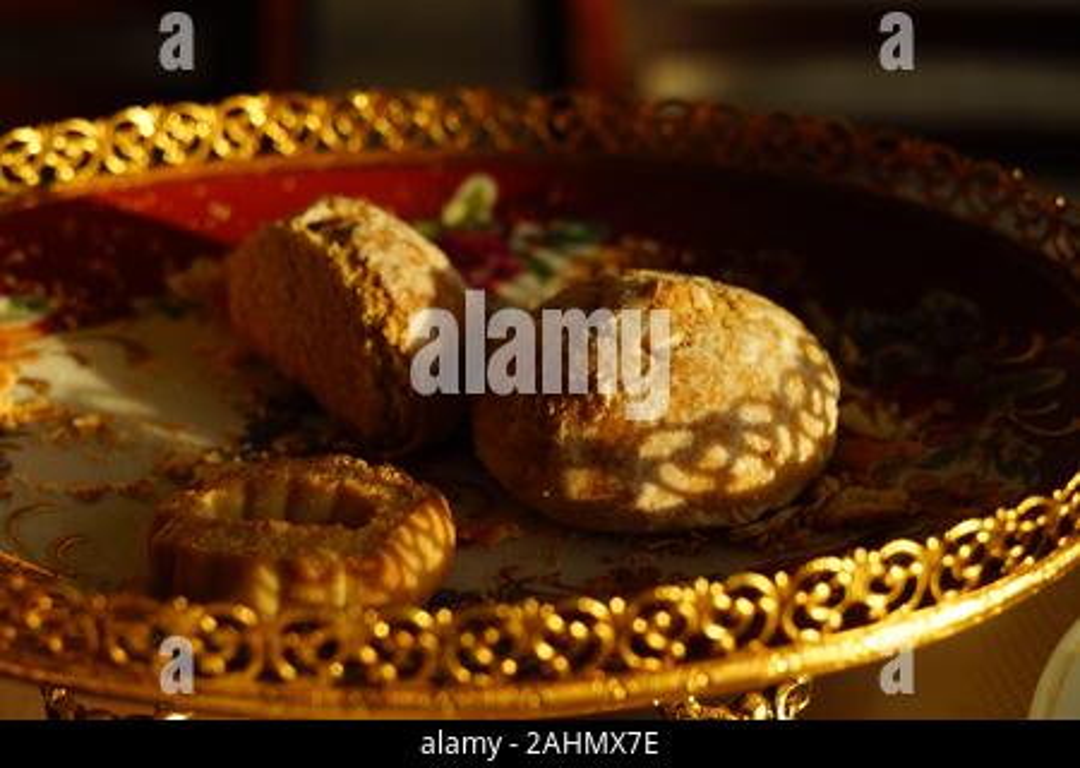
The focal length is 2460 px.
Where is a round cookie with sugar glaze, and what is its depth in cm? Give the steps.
Position in the image: (699, 430)
Edges: (488, 469), (834, 373)
Size in the image = √((834 - 488)² + (469 - 373)²) = 359 px
True size ≈ 5.3 cm
Depth = focal length · true size / size in the image = 2460 · 5.3 / 359 = 36.3 cm
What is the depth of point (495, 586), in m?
0.35
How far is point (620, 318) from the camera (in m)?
0.37
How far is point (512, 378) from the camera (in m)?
0.37
